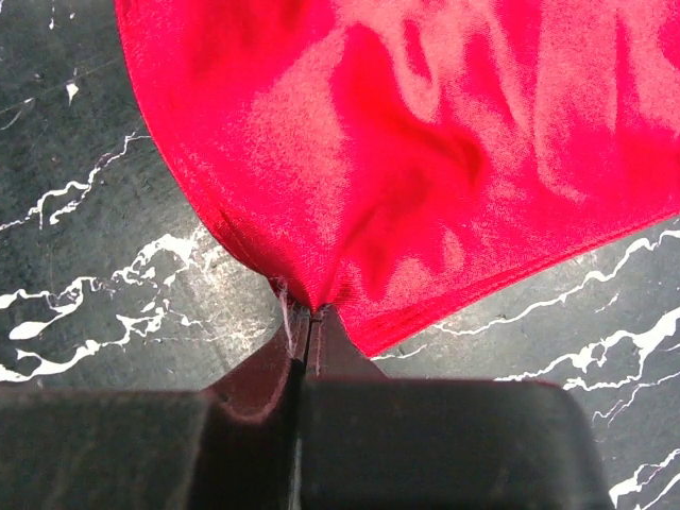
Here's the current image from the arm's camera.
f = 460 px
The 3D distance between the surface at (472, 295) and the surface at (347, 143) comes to 7.7 cm.
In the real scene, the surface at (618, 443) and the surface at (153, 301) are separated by 21.2 cm, point to point.
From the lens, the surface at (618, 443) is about 20.4 cm away.
